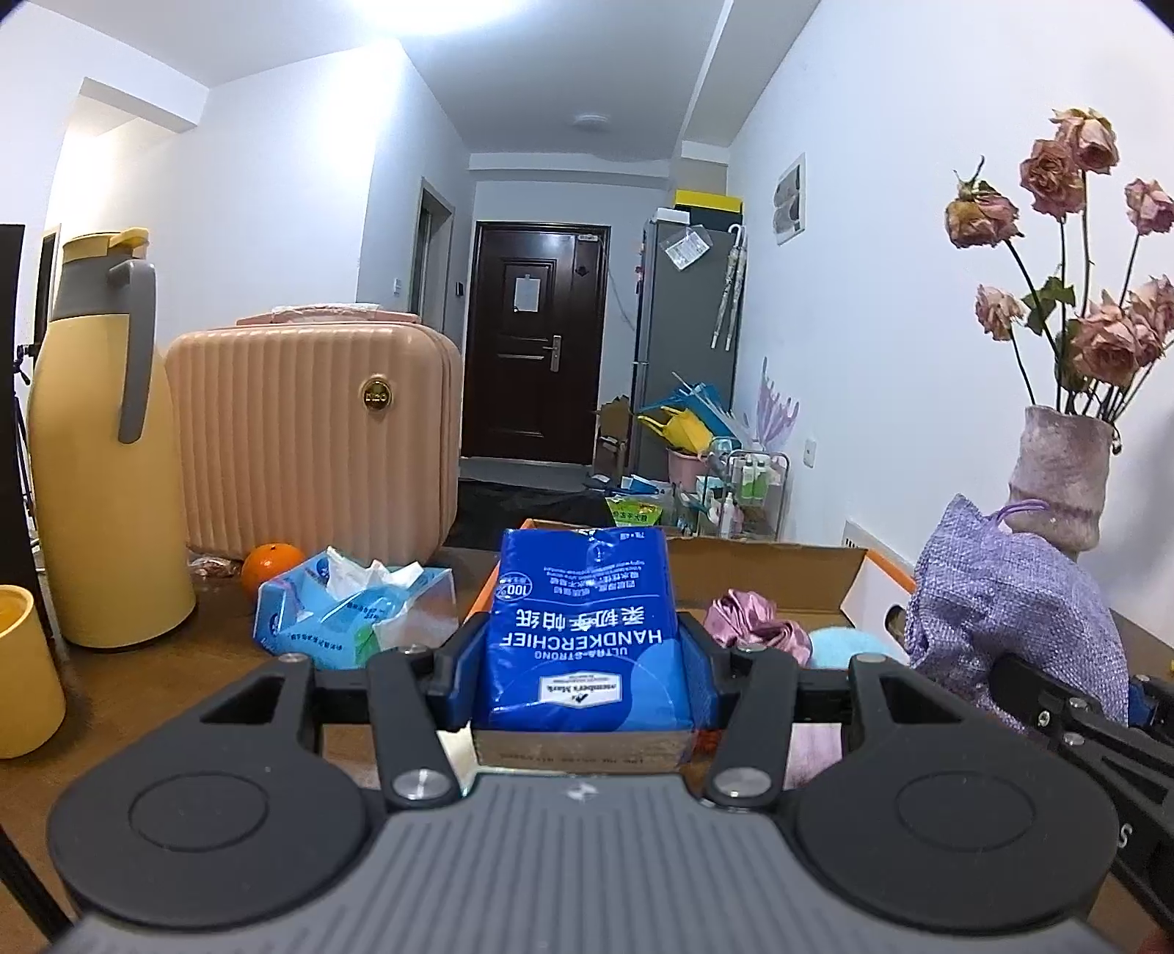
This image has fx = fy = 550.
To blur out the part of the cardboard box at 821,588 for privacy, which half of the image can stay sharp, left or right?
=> left
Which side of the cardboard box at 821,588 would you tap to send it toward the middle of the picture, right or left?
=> right
